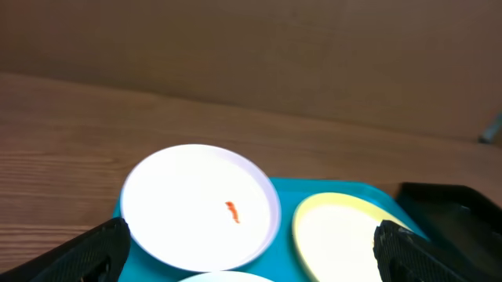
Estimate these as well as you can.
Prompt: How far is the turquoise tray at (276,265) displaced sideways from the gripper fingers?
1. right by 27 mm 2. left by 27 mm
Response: 1

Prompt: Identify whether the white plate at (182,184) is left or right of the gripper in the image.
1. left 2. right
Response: 1

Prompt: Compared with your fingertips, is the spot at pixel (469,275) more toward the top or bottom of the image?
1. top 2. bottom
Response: 2

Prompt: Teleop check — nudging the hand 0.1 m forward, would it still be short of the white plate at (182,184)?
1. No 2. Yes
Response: 2

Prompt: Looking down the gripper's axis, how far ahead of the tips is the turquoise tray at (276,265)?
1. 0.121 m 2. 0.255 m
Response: 1

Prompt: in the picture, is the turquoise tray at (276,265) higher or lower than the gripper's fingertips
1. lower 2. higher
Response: 1

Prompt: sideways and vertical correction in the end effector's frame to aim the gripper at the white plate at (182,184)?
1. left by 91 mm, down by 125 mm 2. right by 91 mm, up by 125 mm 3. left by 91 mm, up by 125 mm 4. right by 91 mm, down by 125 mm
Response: 1

